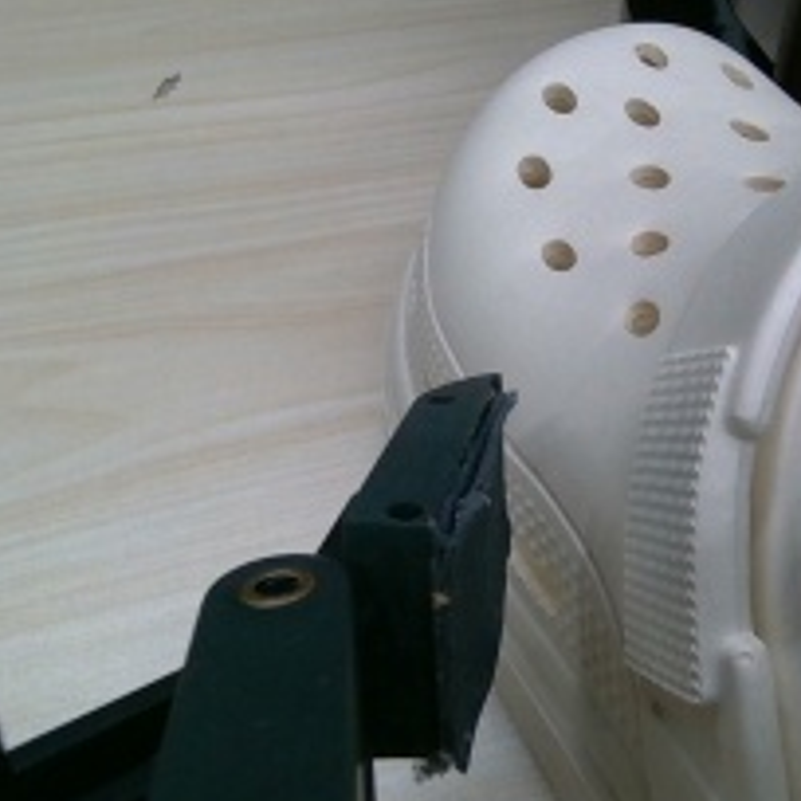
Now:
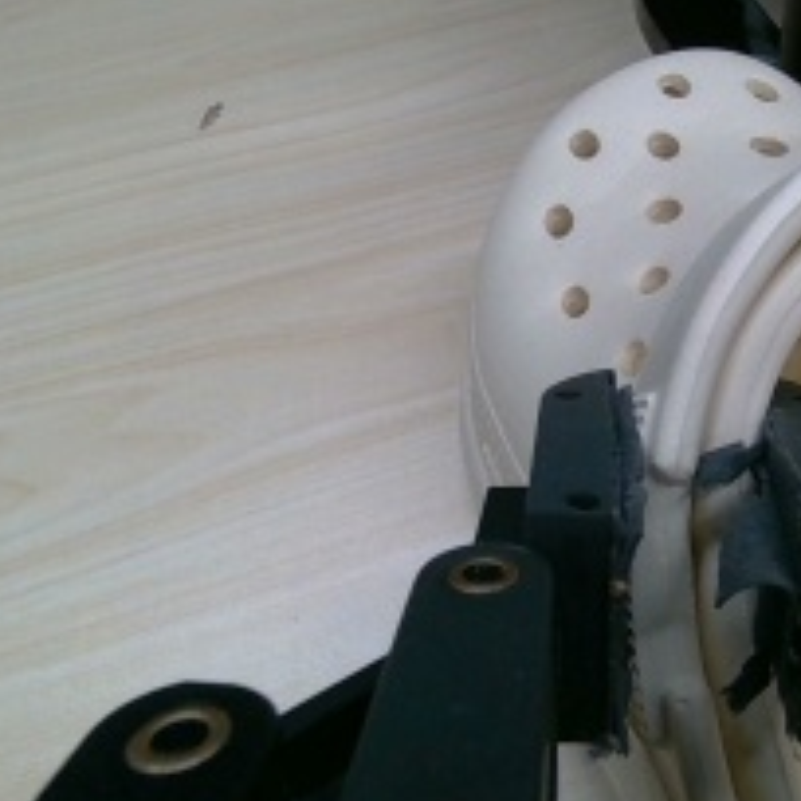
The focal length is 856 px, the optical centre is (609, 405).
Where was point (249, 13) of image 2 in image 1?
out of view
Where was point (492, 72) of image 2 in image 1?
[470, 71]
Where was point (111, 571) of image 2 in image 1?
[2, 558]
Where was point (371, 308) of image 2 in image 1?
[323, 296]
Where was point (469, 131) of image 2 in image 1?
[442, 127]
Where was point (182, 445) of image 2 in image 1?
[99, 426]
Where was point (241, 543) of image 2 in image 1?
[156, 537]
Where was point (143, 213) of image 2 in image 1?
[81, 179]
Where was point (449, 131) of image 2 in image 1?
[421, 125]
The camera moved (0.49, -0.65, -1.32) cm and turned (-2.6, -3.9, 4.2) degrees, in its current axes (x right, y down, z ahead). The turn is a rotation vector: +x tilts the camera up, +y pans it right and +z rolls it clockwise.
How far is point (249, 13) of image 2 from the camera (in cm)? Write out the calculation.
In image 1: out of view, so can't triangulate
Depth by eye ≈ 34.4 cm
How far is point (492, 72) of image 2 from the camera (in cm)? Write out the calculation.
In image 1: (470, 71)
Lens distortion: small
Corrected for the turn = (470, 71) rotated by (2.6, 3.9, -4.2) degrees = (502, 38)
Disparity in y = 38 - 72 = -34 px
Pixels from centre = 38 - 405 = -367 px
Depth = (focal length · move down - pixels from centre · move ahead) / disparity = (856 · (-0.65) - (-367) · (-1.32)) / (-34) = (-556.4 - 484.44) / (-34) = -1040.84 / (-34) = 30.6 cm
